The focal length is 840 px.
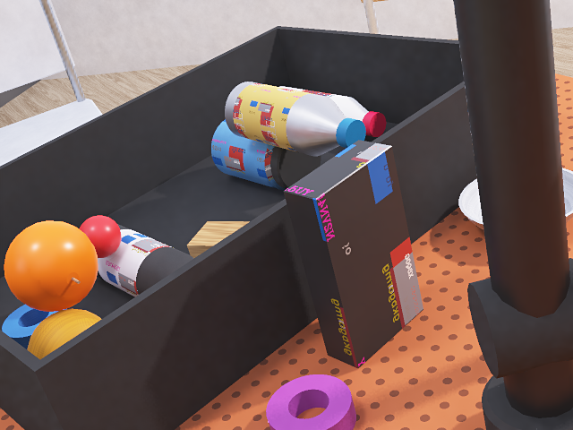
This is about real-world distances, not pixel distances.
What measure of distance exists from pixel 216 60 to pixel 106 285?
36.3 cm

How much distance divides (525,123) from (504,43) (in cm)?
4.7

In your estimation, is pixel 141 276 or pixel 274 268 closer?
pixel 274 268

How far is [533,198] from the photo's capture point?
463 millimetres

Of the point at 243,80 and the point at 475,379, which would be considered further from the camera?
the point at 243,80

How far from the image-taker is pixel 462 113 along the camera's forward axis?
0.837m

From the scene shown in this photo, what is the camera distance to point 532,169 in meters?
0.454

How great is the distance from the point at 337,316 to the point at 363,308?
2.2 centimetres

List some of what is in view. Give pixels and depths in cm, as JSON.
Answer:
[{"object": "ball", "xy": [102, 235], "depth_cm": 80.6}]

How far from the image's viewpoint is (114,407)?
2.059 feet

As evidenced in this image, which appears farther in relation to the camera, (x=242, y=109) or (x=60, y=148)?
(x=60, y=148)

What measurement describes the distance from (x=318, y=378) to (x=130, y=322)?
6.04 inches

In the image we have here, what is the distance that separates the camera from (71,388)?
1.964 feet

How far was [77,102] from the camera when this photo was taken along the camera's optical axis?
8.976 ft

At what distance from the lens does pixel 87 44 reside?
4554mm

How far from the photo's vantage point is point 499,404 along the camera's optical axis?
1.855ft

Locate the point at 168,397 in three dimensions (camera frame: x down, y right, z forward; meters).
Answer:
(0.144, -0.093, 0.661)

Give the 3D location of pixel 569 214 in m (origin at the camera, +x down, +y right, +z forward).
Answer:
(0.000, 0.255, 0.753)
